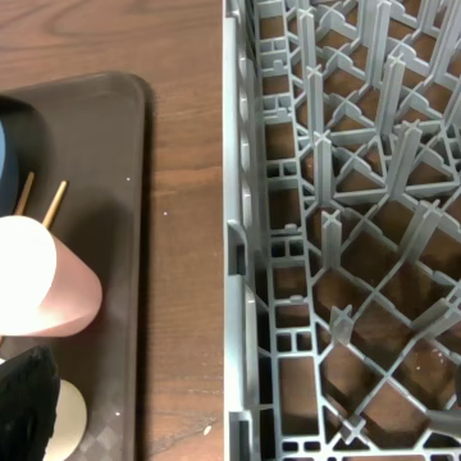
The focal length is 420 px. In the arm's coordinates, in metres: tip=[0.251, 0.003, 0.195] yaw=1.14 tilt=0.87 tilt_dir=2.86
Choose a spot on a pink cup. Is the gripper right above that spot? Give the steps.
Pink cup: pixel (21, 287)
Spot straight below the gripper: (307, 404)
Offset right in the image ≈ -0.163 m
Offset up in the image ≈ 0.064 m
Image right, in the arm's axes = (cos(yaw), sin(yaw)) = (cos(1.14), sin(1.14)) = (0.418, 0.909)
Image up, in the arm's axes = (-sin(yaw), cos(yaw)) = (-0.909, 0.418)
Move = offset right · image right + offset up · image up = -0.163 · (0.418, 0.909) + 0.064 · (-0.909, 0.418) = (-0.126, -0.121) m
New position = tip + move = (0.251, 0.003) + (-0.126, -0.121) = (0.125, -0.118) m
Distance to move = √((-0.126)² + (-0.121)²) = 0.175 m
Lined up (within 0.02 m)? 0.175 ≥ 0.02, so no
